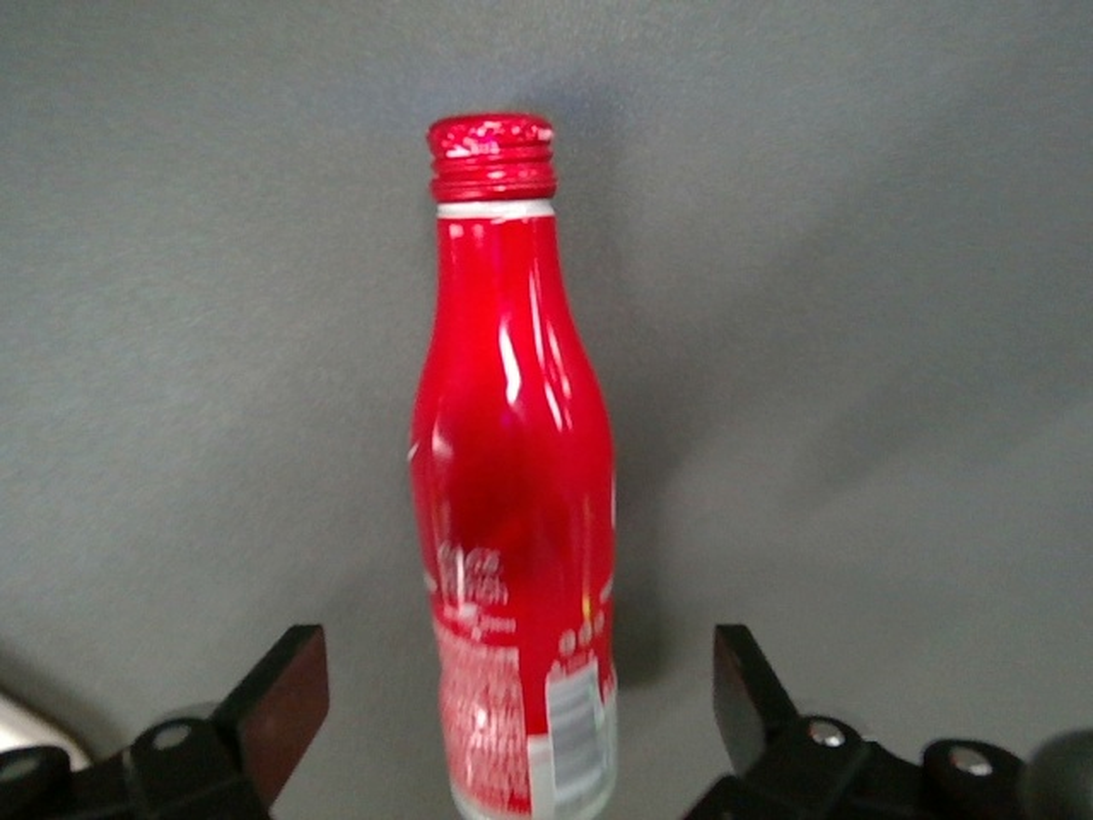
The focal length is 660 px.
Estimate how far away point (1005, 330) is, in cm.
18.1
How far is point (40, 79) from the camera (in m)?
0.155
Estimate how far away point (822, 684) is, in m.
0.215
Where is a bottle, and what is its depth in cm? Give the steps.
Location: (513, 460)
Opposite edges: (413, 473), (614, 461)
Span in pixels = √((614 − 413)² + (473 − 461)²) = 201 px
Physical span ≈ 4.7 cm
Depth = focal length × physical span / span in pixels = 660 × 4.7 / 201 = 15.4 cm
